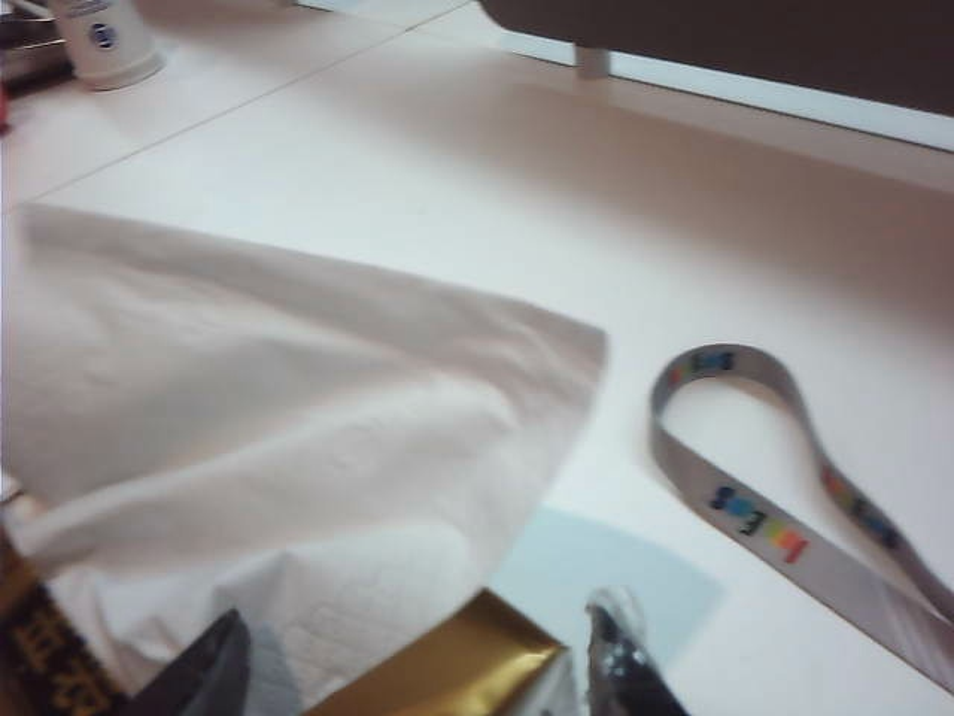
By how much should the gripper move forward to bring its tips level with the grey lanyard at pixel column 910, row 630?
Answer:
4.8 centimetres.
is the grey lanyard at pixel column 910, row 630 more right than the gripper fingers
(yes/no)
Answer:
Yes.
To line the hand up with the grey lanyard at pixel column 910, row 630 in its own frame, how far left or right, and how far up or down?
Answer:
11.3 centimetres right; 6.4 centimetres down.
